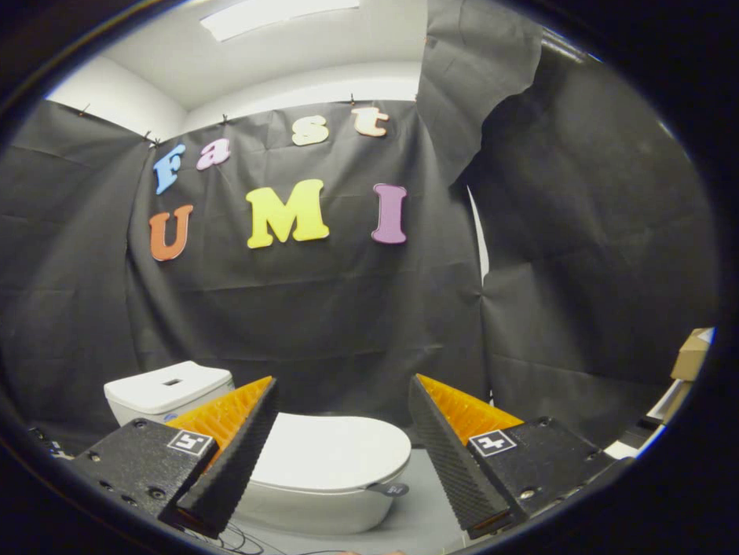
> Is the white ceramic tank at <169, 387> at less than 0.16 m from the camera? (yes/no)
No
> Estimate the camera's range to the white oval toilet lid at <334, 455>. Round it. Use a full sentence.
The z-distance from the camera to the white oval toilet lid at <334, 455> is 0.40 m.
> Length of the straight line joining the point at <403, 402> and the white ceramic tank at <169, 387>? Round it. Use a full sentence.
Going straight from the point at <403, 402> to the white ceramic tank at <169, 387> covers 0.97 m.
> Along the viewing direction, how far away is the point at <396, 382>? Round it. Use a full sentence.
From the lens, the point at <396, 382> is about 1.05 m away.
> camera to the point at <350, 183> distance pls
Round it. Use a full sentence.
The depth of the point at <350, 183> is 1.08 m.
> Depth estimate for the point at <403, 402>, please. Round it. Use a full sentence.
The point at <403, 402> is at a depth of 1.04 m.
> Estimate the camera's range to the point at <328, 97>. Round it. Use a full sentence.
The point at <328, 97> lies at roughly 1.16 m from the camera.
